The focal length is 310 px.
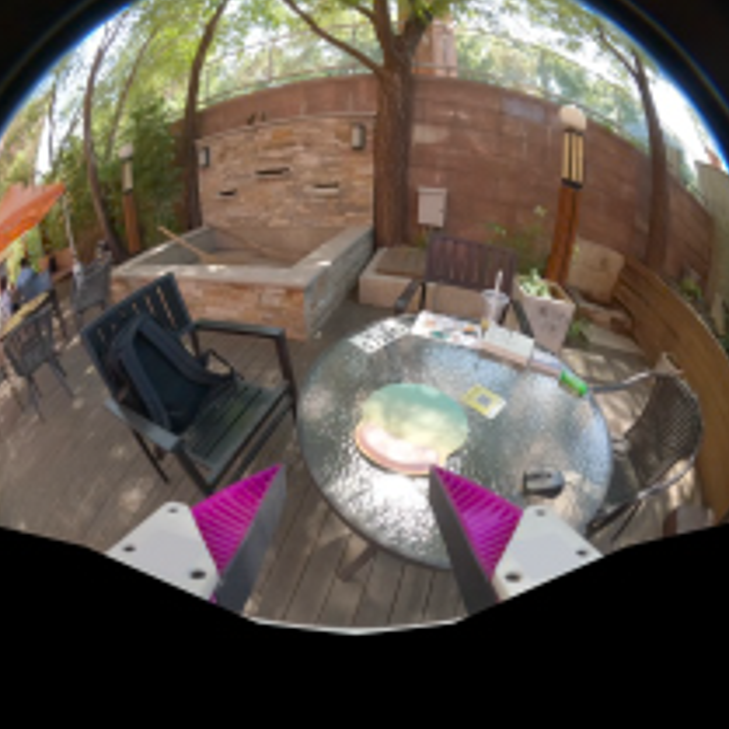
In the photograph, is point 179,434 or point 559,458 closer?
point 559,458

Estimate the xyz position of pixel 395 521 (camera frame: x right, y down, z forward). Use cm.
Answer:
(5.2, 25.4, 44.7)

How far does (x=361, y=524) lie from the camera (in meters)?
0.442

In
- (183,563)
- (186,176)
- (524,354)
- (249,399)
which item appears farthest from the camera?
(186,176)

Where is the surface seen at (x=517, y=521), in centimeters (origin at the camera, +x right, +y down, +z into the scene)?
(5.9, 6.0, 9.4)

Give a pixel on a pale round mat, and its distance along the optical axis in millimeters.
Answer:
(413, 423), 615 millimeters

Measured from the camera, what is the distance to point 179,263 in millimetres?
3187

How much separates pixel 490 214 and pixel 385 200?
4.143 feet

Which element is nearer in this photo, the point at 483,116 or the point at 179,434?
the point at 179,434

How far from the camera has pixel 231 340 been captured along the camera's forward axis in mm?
2216

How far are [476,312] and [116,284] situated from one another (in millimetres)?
3664

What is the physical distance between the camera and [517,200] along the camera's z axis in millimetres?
2861

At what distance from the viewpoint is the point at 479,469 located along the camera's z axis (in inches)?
20.69

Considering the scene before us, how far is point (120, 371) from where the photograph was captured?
748mm

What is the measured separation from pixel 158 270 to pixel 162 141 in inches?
82.52

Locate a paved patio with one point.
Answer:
[71,458]

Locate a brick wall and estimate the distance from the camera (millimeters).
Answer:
[315, 162], 2976 millimeters

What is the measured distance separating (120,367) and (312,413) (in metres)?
0.689

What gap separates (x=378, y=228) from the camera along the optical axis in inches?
128.48

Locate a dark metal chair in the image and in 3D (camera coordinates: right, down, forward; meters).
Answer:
(193, 371), at (-0.637, 0.029, 1.015)

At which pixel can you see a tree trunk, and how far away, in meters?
[392, 144], 2.608 meters

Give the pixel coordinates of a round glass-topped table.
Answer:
(504, 444)

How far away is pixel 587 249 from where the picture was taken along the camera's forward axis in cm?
271.8
